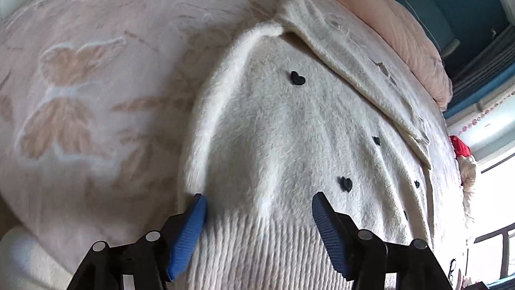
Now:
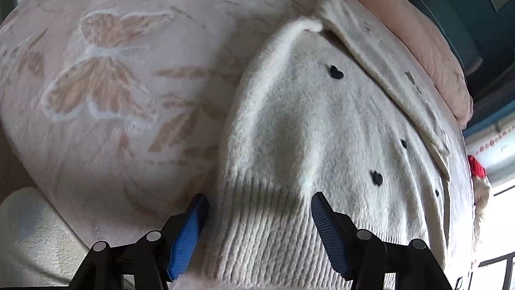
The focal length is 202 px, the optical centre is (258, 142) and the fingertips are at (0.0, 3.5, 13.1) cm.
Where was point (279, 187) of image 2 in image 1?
[236, 213]
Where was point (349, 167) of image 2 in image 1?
[312, 179]
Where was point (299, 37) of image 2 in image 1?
[257, 46]
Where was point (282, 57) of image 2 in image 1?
[235, 74]
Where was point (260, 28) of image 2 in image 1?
[215, 42]
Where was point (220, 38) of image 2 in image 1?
[172, 60]
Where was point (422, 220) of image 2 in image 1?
[401, 216]
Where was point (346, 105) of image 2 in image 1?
[308, 112]
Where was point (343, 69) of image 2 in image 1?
[306, 72]
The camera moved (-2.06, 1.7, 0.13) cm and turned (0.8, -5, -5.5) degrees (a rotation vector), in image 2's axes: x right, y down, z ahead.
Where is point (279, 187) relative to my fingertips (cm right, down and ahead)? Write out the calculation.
Same point in image 1: (236, 213)
Lens distortion: small
With the camera's turn undone = (236, 213) rotated by (-0.8, 5, 5.5) degrees = (247, 214)
Disparity in x = 247 − 279 = -32 px
Pixels from centre = 247 − 258 = -11 px
Depth = (focal length × move right − pixels from centre × move ahead) / disparity = (202 × (-2.06) − (-11) × 0.13) / (-32) = (-416.12 − (-1.43)) / (-32) = -414.69 / (-32) = 13.0 cm
Right of the camera = (x − centre x) × depth / focal length = (279 − 258) × 13.0 / 202 = 1.4 cm
Down from the camera = (y − centre y) × depth / focal length = (187 − 142) × 13.0 / 202 = 2.9 cm
From the fingertips = (right, down, depth) − fingertips = (1.4, 2.9, 13.0) − (0.0, 3.5, 13.1) = (1.4, -0.6, -0.1) cm
Between the fingers? yes
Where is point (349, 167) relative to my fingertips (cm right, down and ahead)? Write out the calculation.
Same point in image 1: (312, 179)
Lens distortion: too large to triangulate
Depth ≈ 16.4 cm
Right of the camera ≈ 8.0 cm
Down from the camera ≈ 2.2 cm
From the fingertips = (right, down, depth) − fingertips = (8.0, 2.2, 16.4) − (0.0, 3.5, 13.1) = (8.0, -1.3, 3.3) cm
Between the fingers? no
